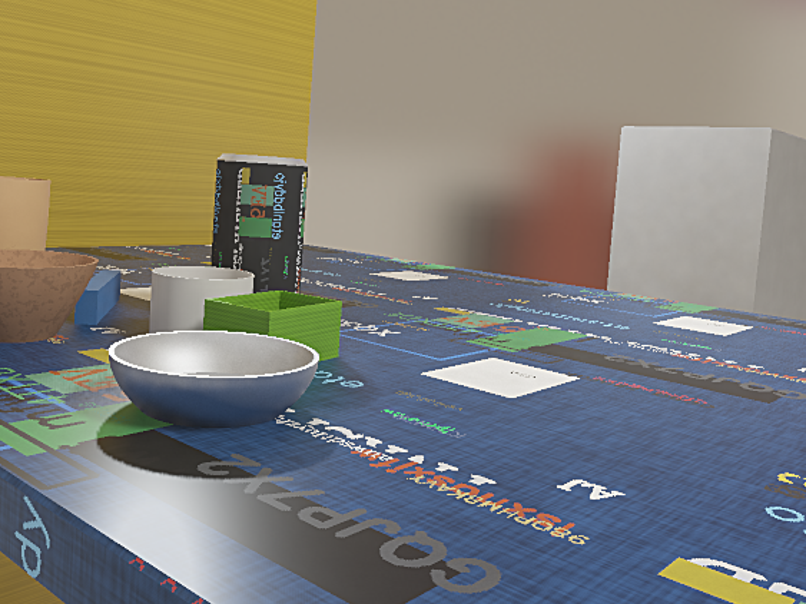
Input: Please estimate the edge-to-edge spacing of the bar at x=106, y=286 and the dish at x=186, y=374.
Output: ~0.153 m
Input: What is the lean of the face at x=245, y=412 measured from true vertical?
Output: ~38 deg
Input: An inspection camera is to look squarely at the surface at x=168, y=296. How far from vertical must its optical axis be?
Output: ~90 deg
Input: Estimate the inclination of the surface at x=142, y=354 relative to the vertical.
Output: ~21 deg
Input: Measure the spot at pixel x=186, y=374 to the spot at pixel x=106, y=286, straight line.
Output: ~0.201 m
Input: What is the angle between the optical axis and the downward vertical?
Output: ~81 deg
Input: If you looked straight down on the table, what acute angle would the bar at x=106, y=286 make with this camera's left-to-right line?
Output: ~78 deg
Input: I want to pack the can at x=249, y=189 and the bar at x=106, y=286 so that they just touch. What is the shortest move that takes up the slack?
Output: ~0.073 m
